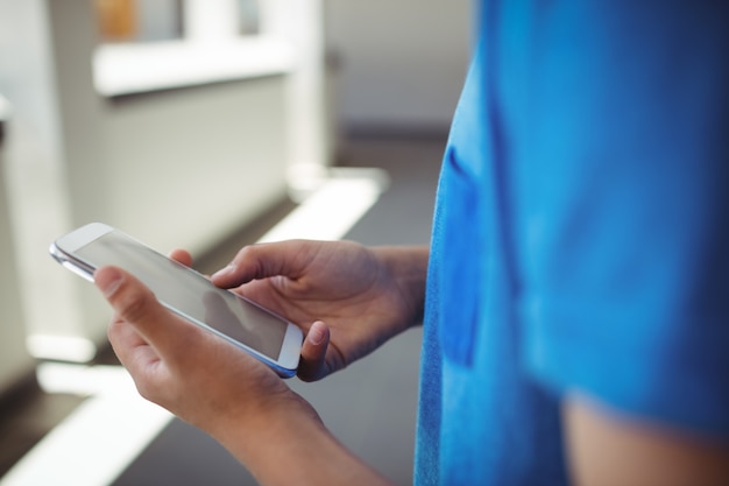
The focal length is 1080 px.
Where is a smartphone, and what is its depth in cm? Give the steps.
Position in the image: (185, 293)
Edge pixels: (66, 234), (299, 353)
Span in pixels = sqrt((299 - 66)^2 + (353 - 234)^2) = 262 px
Actual span: about 13.0 cm
Depth = focal length * actual span / span in pixels = 1080 * 13.0 / 262 = 53.6 cm
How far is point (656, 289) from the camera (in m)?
0.35
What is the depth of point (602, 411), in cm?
35.8
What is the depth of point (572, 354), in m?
0.36
